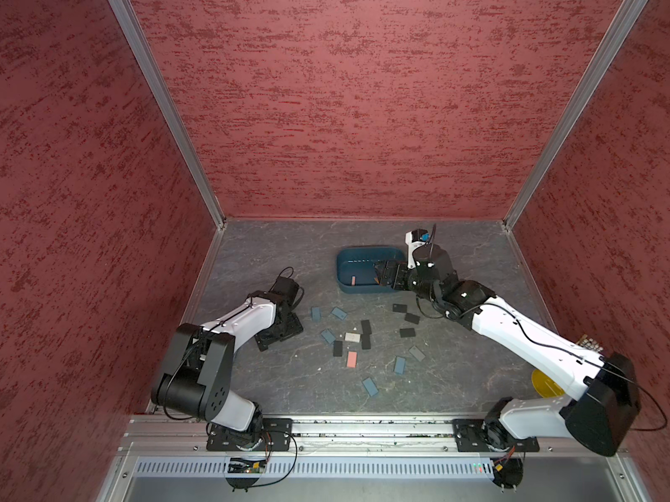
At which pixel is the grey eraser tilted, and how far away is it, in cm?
(413, 350), 89.1 cm
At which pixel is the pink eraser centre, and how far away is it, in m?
(352, 356), 0.881 m
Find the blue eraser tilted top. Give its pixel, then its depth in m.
(338, 312), 0.969 m
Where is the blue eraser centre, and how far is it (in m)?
(328, 336), 0.917 m
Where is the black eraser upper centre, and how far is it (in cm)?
(365, 324), 94.8 cm
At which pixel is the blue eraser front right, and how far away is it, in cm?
(400, 362), 86.6 cm
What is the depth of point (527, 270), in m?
1.150
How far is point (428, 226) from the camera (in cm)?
122.4
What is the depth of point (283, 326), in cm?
77.0
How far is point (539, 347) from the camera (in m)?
0.460
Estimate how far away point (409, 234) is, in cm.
71.7
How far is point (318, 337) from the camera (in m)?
0.925
